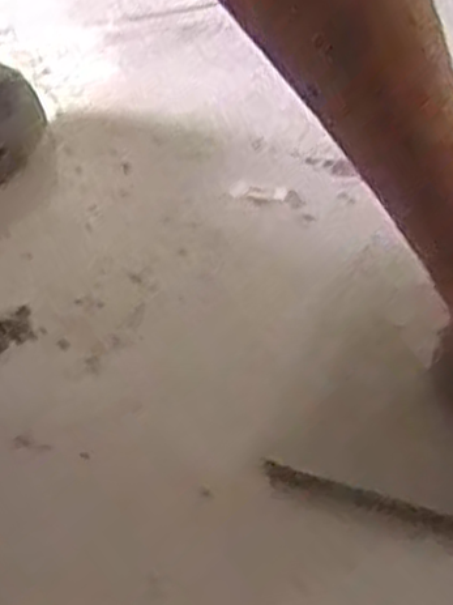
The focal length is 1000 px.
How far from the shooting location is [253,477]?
0.457 meters

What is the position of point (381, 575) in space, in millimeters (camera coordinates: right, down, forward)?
(67, 116, 420)

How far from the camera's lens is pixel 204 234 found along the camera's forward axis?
580 mm

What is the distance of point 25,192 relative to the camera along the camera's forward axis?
1.979ft

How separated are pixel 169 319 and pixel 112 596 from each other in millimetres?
168

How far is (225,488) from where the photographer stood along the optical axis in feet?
1.491

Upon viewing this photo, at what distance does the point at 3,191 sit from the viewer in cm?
60.4

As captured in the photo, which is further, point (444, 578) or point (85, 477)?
point (85, 477)

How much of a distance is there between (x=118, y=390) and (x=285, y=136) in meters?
0.217

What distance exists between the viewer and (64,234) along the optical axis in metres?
0.593

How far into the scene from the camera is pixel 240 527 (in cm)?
43.9

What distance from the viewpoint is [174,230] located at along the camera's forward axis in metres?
0.587

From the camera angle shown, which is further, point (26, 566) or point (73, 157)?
point (73, 157)

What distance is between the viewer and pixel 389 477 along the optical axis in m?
0.442

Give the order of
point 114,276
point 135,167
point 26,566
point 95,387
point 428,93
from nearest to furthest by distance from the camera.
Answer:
point 428,93, point 26,566, point 95,387, point 114,276, point 135,167

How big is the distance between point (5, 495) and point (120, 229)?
0.192 m

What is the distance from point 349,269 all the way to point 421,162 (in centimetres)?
14.8

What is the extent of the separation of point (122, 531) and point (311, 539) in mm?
84

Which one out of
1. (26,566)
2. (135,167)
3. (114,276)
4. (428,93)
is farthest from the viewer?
(135,167)

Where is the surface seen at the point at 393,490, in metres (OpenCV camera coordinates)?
(0.074, 0.083, 0.441)

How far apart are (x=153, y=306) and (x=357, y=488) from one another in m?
0.165

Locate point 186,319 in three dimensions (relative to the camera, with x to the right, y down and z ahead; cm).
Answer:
(-2.2, 0.9, 53.8)
